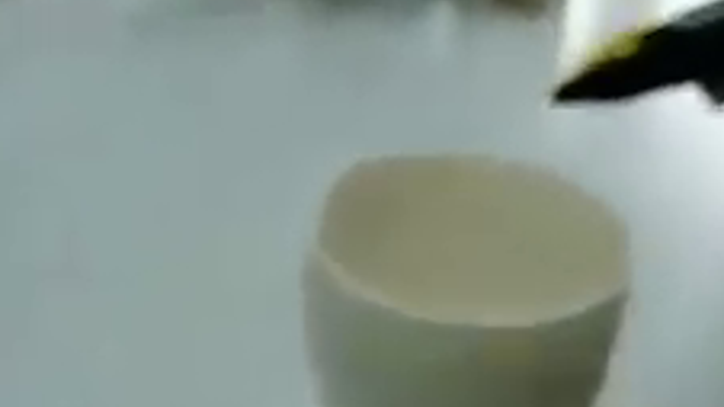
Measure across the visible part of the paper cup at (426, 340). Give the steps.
Real size: about 6.6 cm
Endpoints: (305, 318), (604, 374)
Size in pixels = sqrt((604 - 305)^2 + (374 - 318)^2) = 304 px
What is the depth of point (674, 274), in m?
0.353
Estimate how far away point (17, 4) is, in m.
0.897
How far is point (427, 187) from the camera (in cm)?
18.4
